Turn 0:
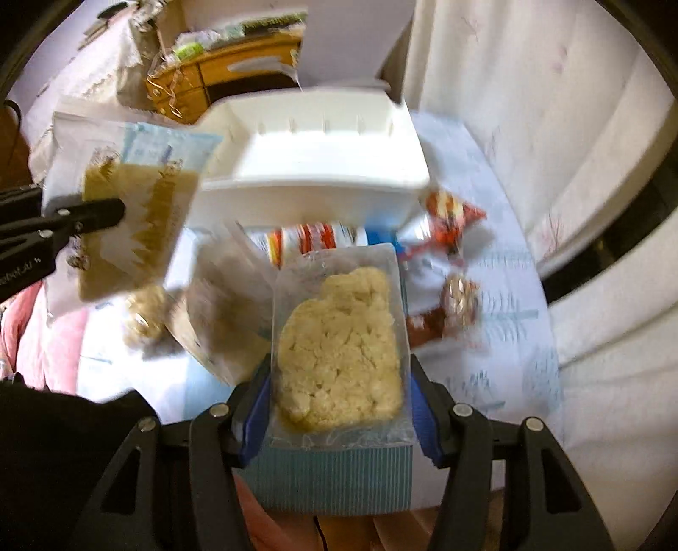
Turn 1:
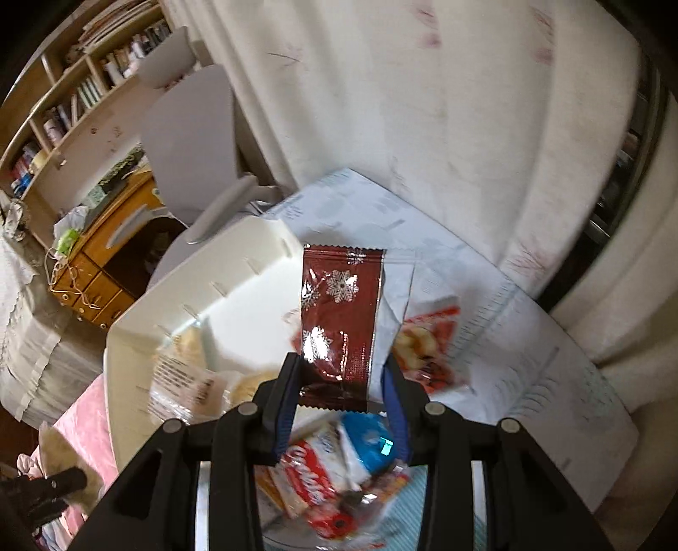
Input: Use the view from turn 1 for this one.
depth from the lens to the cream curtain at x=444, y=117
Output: The distance from the camera to the cream curtain at x=444, y=117 is 8 inches.
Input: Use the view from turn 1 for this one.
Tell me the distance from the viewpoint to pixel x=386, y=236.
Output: Pixel x=386, y=236 appears at a camera distance of 13 inches.
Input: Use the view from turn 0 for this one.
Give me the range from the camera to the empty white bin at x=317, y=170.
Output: The distance between the lens and the empty white bin at x=317, y=170 is 14 inches.
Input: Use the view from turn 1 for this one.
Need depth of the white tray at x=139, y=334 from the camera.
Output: Relative to the camera, the white tray at x=139, y=334 sits at a depth of 12 inches.
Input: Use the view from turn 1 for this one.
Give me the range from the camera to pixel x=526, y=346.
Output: Pixel x=526, y=346 lies at roughly 8 inches from the camera.
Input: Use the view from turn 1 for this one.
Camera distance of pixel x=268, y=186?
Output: From the lens, pixel x=268, y=186 is about 25 inches away.
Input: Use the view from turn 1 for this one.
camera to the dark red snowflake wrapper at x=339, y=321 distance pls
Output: The distance from the camera to the dark red snowflake wrapper at x=339, y=321 is 4 inches.
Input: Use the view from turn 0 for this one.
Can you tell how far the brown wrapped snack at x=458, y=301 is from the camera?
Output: As far as I can tell, the brown wrapped snack at x=458, y=301 is 10 inches from the camera.
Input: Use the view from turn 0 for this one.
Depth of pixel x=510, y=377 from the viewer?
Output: Pixel x=510, y=377 is at a depth of 9 inches.
